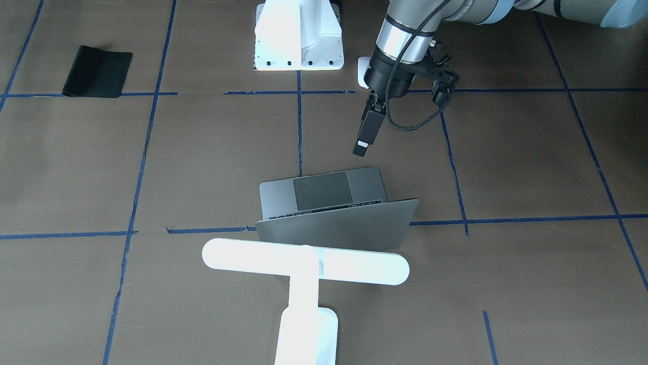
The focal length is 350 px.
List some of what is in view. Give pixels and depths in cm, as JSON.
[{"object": "grey open laptop", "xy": [349, 212], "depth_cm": 64.1}, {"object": "white desk lamp", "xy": [308, 335], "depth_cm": 41.6}]
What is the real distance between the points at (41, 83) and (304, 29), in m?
0.741
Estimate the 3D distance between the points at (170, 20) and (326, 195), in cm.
75.6
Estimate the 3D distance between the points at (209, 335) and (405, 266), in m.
0.486
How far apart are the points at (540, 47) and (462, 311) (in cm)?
88.1
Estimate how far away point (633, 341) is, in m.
0.757
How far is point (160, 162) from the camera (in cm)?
88.6
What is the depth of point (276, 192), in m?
0.854
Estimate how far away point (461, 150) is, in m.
0.945
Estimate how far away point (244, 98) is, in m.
0.980
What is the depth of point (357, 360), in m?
0.723
